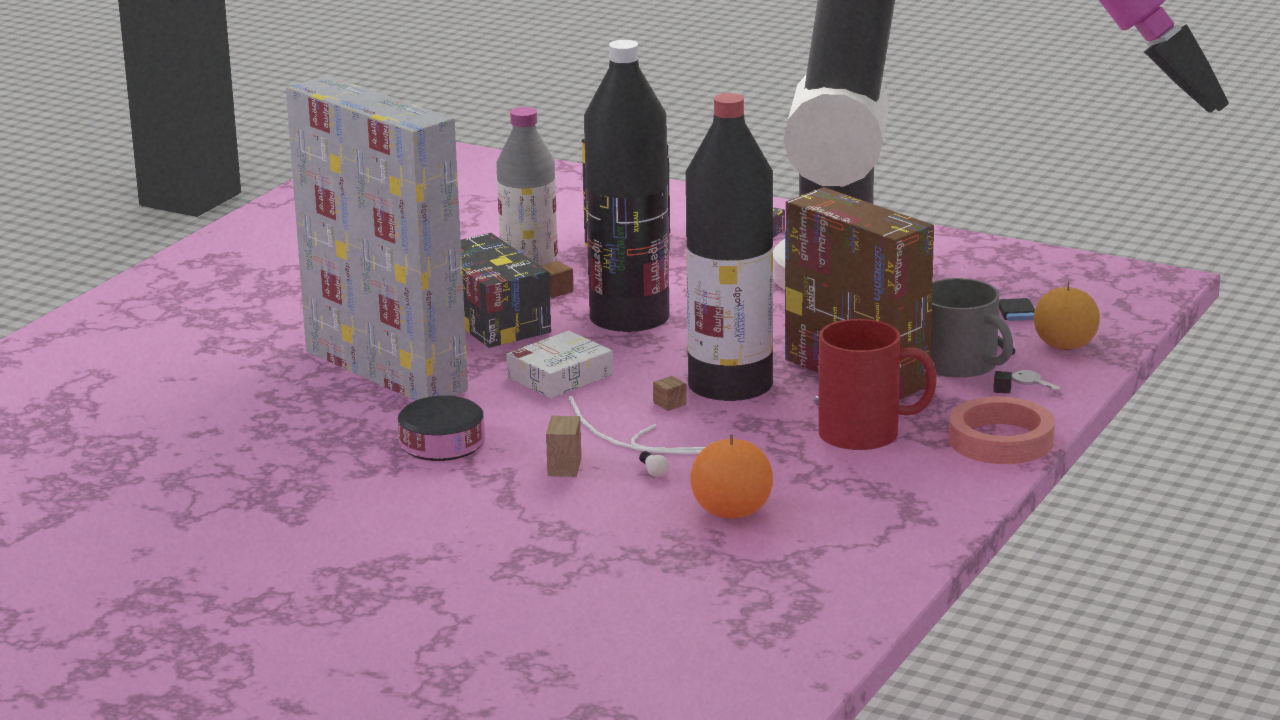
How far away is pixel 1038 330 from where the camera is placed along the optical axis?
285.0 cm

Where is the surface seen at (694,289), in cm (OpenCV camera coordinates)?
(5.5, -7.1, 273.2)

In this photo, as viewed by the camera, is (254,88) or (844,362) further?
(254,88)

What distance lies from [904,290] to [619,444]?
32.6cm

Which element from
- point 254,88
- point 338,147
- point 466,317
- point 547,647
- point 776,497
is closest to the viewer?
point 547,647

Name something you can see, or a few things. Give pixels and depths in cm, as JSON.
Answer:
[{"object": "box", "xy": [503, 292], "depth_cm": 287.7}]

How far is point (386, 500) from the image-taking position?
2576 mm

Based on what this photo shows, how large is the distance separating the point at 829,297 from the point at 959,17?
4.001 meters

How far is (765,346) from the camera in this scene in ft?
9.044

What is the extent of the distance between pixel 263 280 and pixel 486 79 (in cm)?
325.7

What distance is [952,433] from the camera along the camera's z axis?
2650 mm

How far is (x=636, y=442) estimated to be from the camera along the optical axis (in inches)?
105.49

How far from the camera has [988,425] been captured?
106.28 inches

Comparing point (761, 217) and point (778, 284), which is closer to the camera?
point (761, 217)

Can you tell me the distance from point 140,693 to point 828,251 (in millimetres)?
874

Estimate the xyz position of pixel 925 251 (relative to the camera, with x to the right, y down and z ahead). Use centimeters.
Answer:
(28.7, -10.9, 271.4)

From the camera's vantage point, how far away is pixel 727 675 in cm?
227.3

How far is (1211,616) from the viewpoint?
3971 mm
